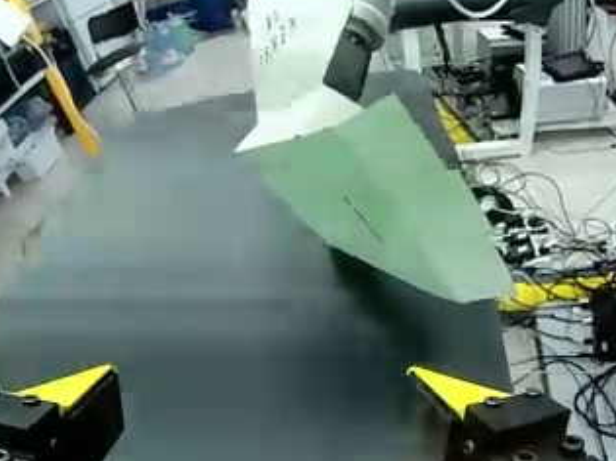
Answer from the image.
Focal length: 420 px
Of the pair pixel x=325, y=272 and pixel x=474, y=65, the one farther out is pixel x=474, y=65.
Looking through the camera, pixel x=384, y=2 is about 17 inches away.
The z-distance from the camera to pixel x=532, y=430 is 3 inches.
Pixel x=83, y=112 is at a depth of 133 inches.
Pixel x=22, y=30 has a depth from the camera of 33 inches.
The estimated distance from pixel x=22, y=30 to pixel x=384, y=2 is 39 inches.
